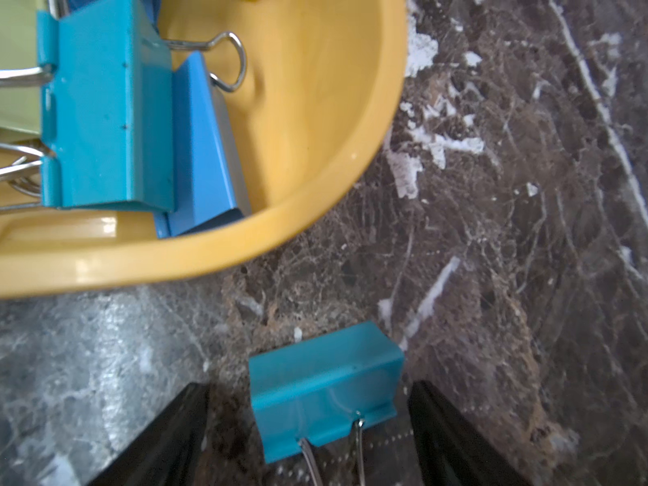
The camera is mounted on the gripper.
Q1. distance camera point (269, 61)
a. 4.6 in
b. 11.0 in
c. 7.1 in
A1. a

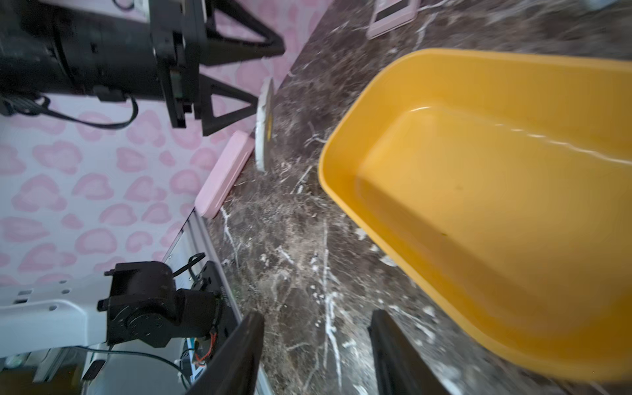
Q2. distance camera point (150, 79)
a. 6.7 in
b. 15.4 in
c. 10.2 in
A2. a

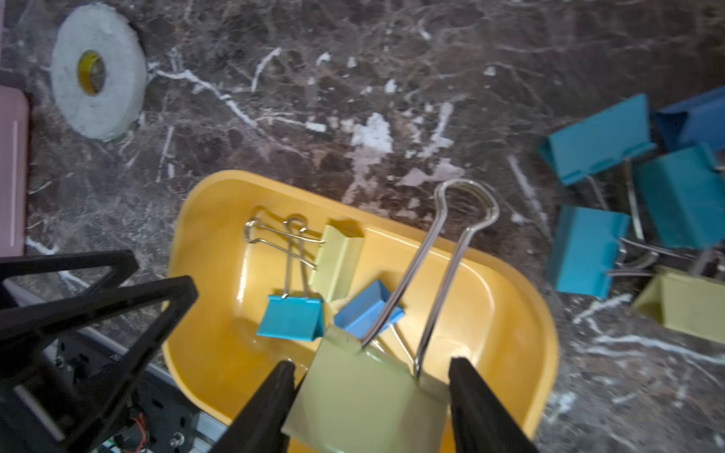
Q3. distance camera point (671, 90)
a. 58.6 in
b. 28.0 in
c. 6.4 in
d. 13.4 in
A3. c

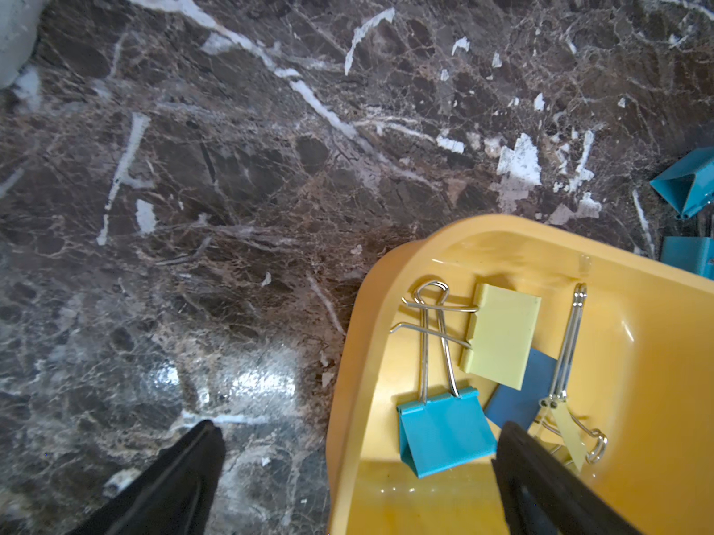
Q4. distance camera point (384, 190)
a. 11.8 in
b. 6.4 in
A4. b

